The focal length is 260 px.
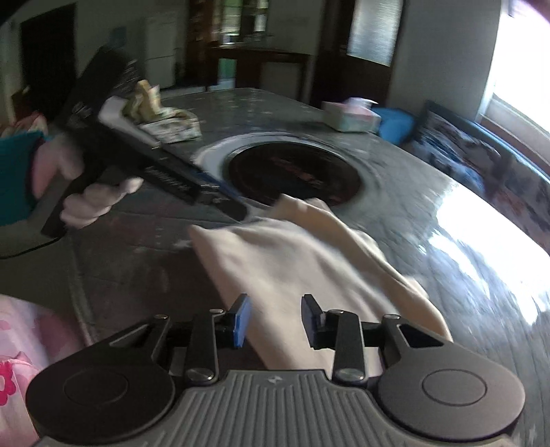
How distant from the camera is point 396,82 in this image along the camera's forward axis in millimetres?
1626

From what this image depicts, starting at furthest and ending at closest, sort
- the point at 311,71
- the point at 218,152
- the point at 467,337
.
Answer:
the point at 311,71, the point at 218,152, the point at 467,337

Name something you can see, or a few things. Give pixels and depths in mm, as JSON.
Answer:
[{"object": "garment", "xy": [292, 261], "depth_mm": 231}]

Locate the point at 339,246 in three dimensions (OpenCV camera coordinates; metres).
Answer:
(0.066, 0.009, 0.259)

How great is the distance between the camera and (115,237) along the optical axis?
0.870ft

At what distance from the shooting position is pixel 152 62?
2869 millimetres

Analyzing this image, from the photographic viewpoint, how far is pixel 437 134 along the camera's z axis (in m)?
1.396

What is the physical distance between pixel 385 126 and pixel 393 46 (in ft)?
3.338

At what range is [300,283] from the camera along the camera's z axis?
0.665 ft

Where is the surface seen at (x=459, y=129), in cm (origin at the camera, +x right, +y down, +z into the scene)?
(131.7, -77.4, 134.7)

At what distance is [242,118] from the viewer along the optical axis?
0.586m

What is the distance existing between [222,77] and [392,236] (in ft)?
13.315

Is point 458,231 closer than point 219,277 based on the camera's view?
No

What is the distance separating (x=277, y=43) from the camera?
220.1 cm

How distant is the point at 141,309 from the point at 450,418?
0.238 meters

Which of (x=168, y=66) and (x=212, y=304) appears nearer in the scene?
(x=212, y=304)

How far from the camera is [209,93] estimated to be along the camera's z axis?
0.777 m

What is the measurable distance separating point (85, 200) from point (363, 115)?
62.6 cm
